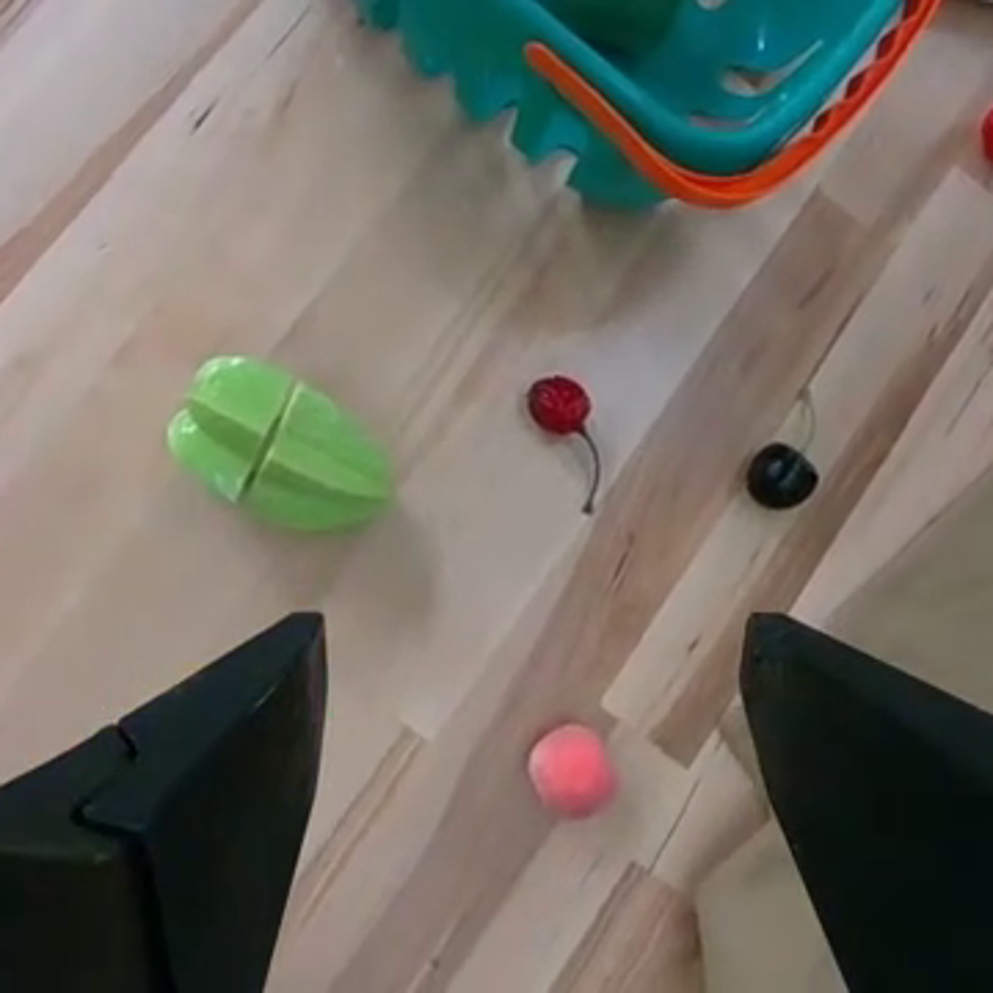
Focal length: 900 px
Considering the dark cherry at pixel (781,470) and the pink ball, which is closer to the gripper's fingertip position? The pink ball.
Down or up: in the picture, where is the pink ball compared with the red cherry at pixel (561,404)? Down.
Would the gripper be moving away from the red cherry at pixel (561,404) if it shifted to the right? Nope.
